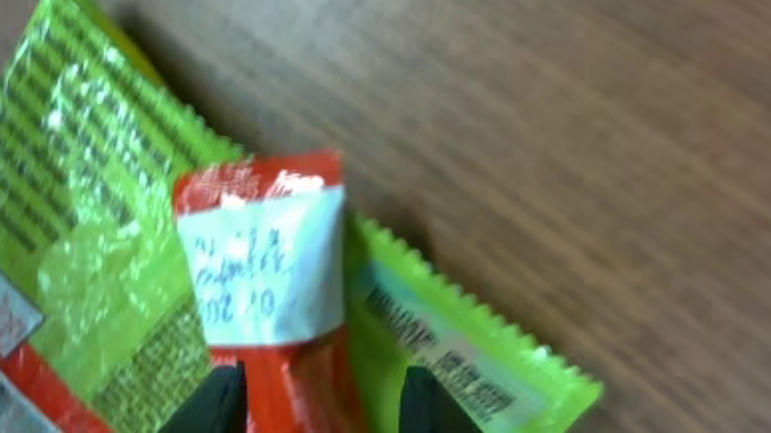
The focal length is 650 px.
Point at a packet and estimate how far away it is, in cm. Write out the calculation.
Location: (259, 208)
Edge pixels: (211, 352), (345, 335)
Apparent span = √((345 − 211)² + (352 − 335)²) = 135 px
Actual span ≈ 2.4 cm
Depth = focal length × actual span / apparent span = 650 × 2.4 / 135 = 11.6 cm
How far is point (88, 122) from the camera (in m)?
0.142
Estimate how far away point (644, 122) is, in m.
0.118
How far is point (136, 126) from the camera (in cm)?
13.9
